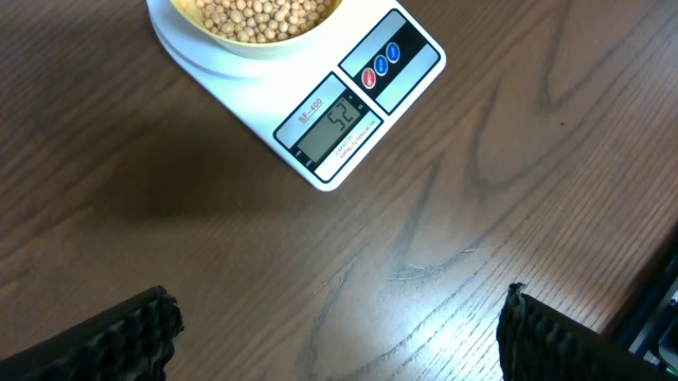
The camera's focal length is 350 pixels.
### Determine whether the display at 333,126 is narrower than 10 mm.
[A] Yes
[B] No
B

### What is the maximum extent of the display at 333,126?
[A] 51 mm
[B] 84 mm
A

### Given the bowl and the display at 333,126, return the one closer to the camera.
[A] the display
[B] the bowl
B

